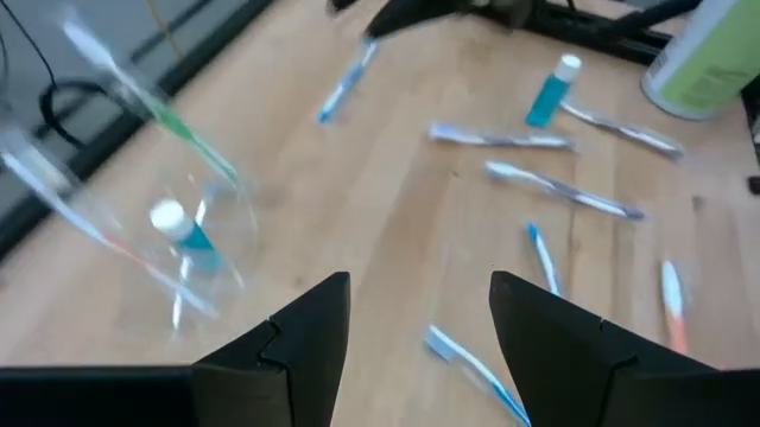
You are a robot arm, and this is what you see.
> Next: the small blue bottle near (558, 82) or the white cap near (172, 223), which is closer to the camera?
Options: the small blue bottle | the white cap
the white cap
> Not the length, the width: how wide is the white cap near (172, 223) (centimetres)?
2.1 centimetres.
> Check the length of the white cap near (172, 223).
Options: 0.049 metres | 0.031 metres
0.031 metres
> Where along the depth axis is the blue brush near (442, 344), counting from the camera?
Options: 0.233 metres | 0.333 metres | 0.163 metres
0.333 metres
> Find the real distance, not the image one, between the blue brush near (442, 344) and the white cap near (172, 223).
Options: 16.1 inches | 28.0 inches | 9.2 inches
9.2 inches
